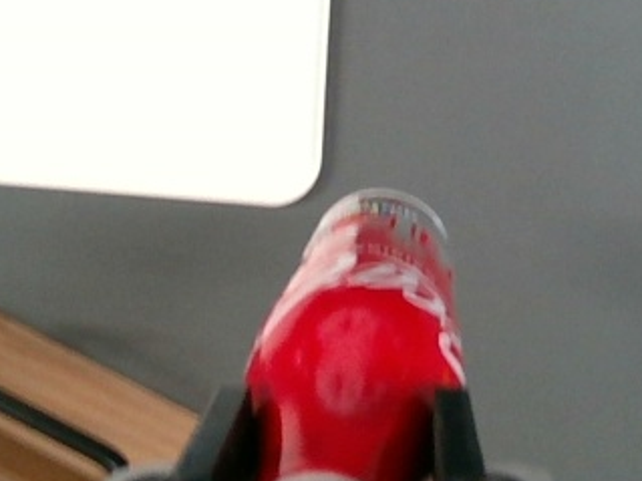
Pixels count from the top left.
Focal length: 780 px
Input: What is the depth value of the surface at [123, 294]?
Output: Approximately 0.578 m.
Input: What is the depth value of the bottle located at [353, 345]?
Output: Approximately 0.169 m.
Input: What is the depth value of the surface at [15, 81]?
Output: Approximately 0.542 m.
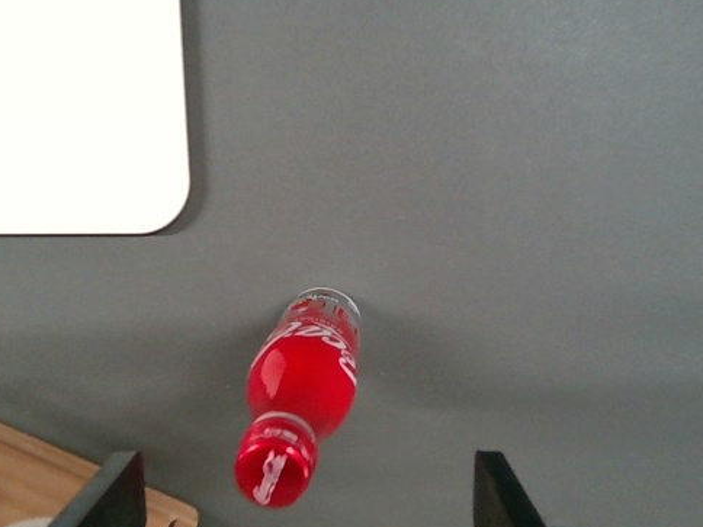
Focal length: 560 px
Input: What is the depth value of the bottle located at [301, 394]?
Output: Approximately 0.241 m.
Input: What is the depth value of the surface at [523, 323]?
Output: Approximately 0.372 m.
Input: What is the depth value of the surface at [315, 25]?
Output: Approximately 0.343 m.
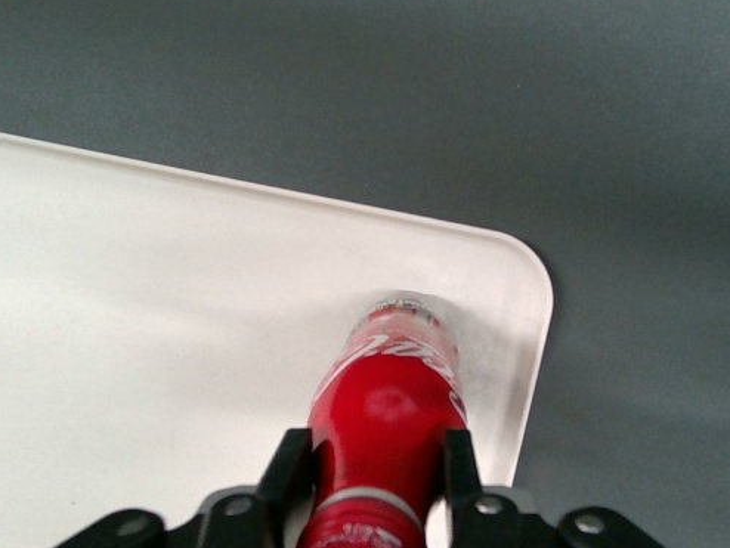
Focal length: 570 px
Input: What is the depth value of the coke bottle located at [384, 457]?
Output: Approximately 0.142 m.
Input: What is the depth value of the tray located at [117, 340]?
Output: Approximately 0.330 m.
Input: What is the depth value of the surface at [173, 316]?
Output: Approximately 0.323 m.
